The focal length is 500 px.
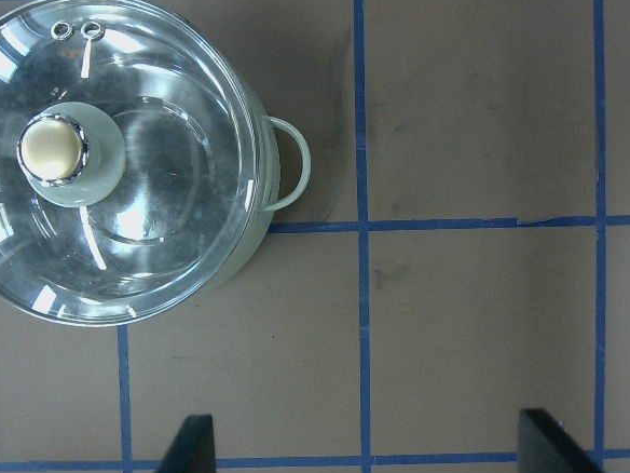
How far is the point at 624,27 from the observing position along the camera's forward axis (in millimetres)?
476

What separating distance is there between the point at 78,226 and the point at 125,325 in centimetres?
14.0

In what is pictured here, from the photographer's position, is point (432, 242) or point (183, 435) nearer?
point (183, 435)

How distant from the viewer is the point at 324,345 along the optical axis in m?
0.501

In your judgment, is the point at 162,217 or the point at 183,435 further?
the point at 162,217

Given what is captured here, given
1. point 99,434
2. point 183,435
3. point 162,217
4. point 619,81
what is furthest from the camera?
point 99,434

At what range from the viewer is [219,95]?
372 millimetres

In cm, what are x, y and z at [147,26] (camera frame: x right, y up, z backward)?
(-12.4, 15.5, -37.0)

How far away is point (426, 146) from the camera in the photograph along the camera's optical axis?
0.488 metres

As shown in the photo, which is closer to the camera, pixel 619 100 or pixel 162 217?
pixel 162 217

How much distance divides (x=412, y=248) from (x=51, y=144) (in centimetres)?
32.5

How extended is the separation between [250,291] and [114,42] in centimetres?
25.0

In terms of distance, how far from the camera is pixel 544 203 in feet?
1.598

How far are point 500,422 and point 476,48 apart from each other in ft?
1.227

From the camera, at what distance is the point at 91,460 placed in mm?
515

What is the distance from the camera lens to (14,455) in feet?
1.695

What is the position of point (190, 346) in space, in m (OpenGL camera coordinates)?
(-0.125, -0.110, -0.505)

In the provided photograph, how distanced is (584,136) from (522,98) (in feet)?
0.234

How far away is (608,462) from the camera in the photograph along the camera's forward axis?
0.498 metres

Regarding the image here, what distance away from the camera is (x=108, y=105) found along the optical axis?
402 mm

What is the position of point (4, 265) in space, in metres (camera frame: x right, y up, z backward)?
(-0.233, -0.021, -0.380)

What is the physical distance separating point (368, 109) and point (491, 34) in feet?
0.460

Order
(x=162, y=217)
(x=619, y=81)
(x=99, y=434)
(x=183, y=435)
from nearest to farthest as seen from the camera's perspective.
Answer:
(x=183, y=435), (x=162, y=217), (x=619, y=81), (x=99, y=434)
